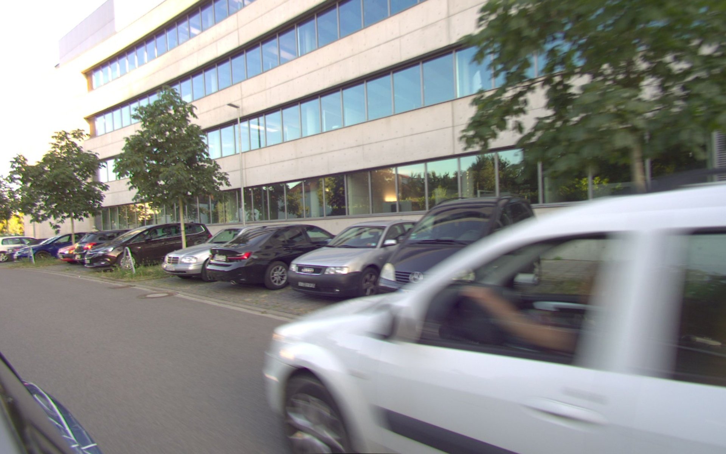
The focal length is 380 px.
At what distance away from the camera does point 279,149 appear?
1755 centimetres

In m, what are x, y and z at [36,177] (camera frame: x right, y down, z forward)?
(-15.01, -2.18, 17.62)

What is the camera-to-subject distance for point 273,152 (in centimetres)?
1780

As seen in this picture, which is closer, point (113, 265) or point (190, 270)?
point (190, 270)

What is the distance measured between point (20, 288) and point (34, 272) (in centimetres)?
601

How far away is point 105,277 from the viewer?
12100 mm

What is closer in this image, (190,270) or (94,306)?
(94,306)

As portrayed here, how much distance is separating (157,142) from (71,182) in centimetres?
852

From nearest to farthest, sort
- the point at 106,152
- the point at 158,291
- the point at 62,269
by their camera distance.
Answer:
the point at 158,291 < the point at 62,269 < the point at 106,152

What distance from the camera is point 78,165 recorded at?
1825cm

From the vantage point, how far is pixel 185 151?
1210cm

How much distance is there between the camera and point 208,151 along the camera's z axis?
12.4 meters

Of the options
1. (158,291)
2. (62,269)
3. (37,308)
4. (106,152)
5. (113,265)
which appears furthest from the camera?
(106,152)

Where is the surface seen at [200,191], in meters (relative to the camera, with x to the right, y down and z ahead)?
(-5.42, -1.16, 13.02)

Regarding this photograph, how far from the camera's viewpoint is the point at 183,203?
39.9ft

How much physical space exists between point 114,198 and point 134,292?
22.1 m

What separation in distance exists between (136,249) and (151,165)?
3367mm

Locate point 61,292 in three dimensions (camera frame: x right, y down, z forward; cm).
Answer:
(-762, 166, 972)

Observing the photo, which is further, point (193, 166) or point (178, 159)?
point (193, 166)

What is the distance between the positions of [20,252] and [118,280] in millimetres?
12721

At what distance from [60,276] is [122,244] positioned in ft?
8.28

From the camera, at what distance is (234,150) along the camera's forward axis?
20.1 m

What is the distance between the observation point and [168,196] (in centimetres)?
1257
